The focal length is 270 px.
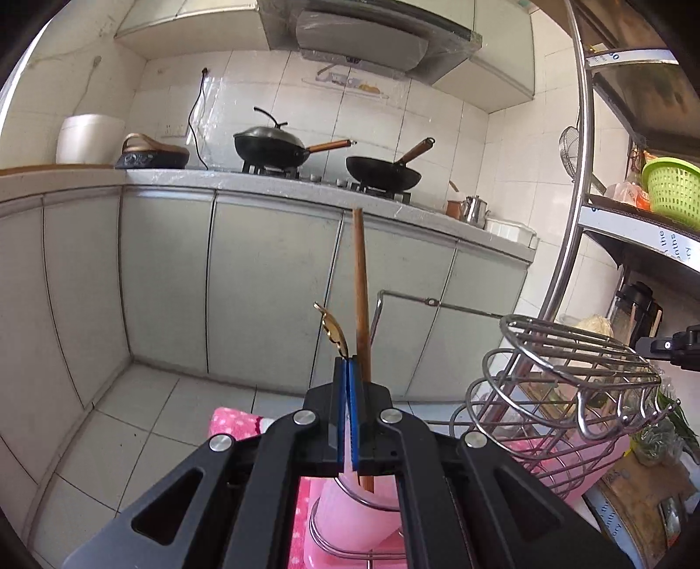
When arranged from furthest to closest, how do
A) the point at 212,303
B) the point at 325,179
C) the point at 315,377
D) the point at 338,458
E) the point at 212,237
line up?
the point at 325,179
the point at 315,377
the point at 212,303
the point at 212,237
the point at 338,458

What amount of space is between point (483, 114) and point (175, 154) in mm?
1604

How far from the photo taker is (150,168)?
2.143 ft

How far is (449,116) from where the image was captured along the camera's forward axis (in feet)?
3.87

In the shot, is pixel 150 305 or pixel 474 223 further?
pixel 474 223

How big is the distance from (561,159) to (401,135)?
31.77 inches

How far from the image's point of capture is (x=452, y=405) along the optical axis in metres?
1.15

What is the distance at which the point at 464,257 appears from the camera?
874 millimetres

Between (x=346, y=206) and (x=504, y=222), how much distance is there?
693 mm

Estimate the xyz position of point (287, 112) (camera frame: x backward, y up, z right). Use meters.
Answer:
(-1.093, 0.917, -0.302)

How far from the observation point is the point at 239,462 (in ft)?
0.21

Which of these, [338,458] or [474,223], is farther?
[474,223]

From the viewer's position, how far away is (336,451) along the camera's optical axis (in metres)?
0.07

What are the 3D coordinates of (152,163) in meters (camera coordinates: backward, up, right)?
(-0.652, 0.451, -0.660)

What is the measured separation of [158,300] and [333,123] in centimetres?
112.1

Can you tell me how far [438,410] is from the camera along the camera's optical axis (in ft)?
3.61

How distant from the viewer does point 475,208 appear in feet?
3.49
